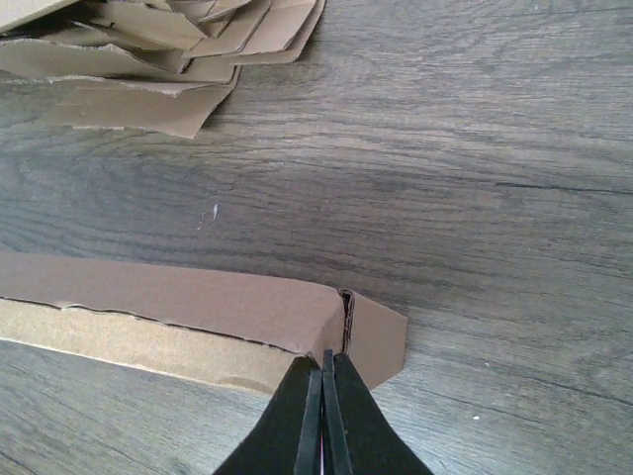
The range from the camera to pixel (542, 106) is 22cm.
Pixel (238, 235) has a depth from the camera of 27cm.
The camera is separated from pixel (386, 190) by 24cm.
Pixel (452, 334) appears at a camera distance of 21cm.
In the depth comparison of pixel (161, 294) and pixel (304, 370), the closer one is pixel (304, 370).
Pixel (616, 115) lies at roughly 21cm from the camera.
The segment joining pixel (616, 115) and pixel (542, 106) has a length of 4cm.
